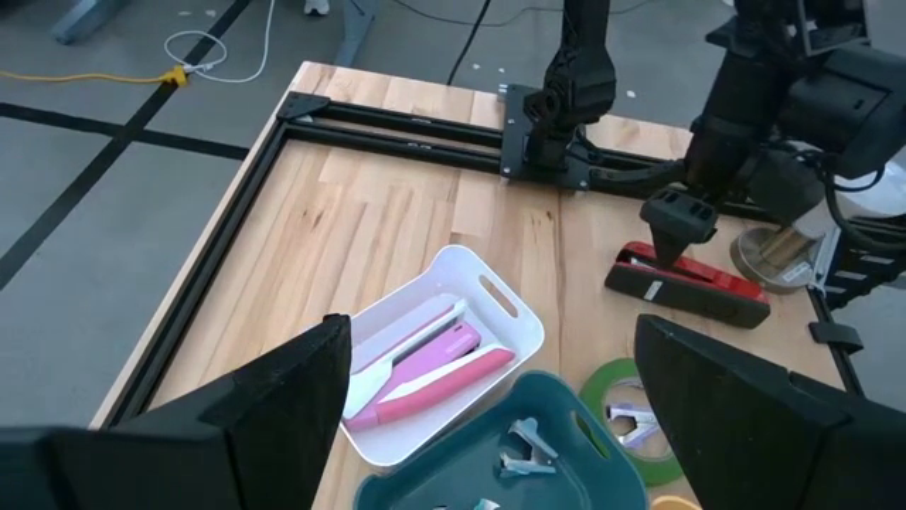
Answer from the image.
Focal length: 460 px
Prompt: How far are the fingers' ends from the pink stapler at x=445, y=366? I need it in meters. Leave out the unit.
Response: 0.346

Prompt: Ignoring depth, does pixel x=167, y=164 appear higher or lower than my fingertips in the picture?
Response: higher

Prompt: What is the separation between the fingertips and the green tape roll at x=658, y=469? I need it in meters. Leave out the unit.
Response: 0.403

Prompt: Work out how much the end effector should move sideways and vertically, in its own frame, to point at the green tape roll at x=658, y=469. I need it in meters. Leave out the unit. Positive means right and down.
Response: 0.178, 0.274

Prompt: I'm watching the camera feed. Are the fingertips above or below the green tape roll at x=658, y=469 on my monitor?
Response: above

